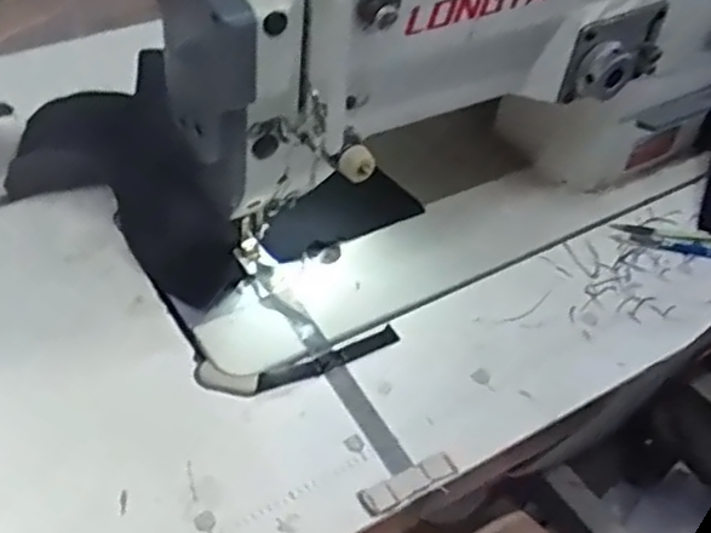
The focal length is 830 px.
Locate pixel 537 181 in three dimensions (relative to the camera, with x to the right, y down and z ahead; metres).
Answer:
(0.145, -0.068, 0.665)

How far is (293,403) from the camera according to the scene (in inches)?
20.02

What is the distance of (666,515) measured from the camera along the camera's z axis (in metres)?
1.18

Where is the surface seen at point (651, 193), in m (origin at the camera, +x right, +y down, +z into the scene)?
(0.235, -0.058, 0.666)

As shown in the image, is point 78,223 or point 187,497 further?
point 78,223

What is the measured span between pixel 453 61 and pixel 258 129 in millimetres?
121

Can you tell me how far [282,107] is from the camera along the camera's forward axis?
0.44m

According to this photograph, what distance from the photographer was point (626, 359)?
1.820 ft

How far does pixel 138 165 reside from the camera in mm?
577

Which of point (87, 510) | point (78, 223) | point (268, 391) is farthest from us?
point (78, 223)

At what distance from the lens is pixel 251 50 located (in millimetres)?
399

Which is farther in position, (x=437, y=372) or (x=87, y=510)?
(x=437, y=372)

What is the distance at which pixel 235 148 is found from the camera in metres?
0.46

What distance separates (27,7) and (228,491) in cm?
131.9

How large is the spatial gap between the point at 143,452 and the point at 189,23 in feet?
0.80

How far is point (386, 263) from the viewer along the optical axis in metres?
0.59

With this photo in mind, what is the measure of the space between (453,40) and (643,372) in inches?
9.97

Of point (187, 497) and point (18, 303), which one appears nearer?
point (187, 497)

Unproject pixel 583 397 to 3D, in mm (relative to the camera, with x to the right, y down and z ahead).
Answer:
(146, 85, 537)

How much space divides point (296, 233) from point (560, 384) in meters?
0.20

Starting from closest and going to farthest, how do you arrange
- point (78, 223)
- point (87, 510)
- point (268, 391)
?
1. point (87, 510)
2. point (268, 391)
3. point (78, 223)

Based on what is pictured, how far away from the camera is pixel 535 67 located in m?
0.53

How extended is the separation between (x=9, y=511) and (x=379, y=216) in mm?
314
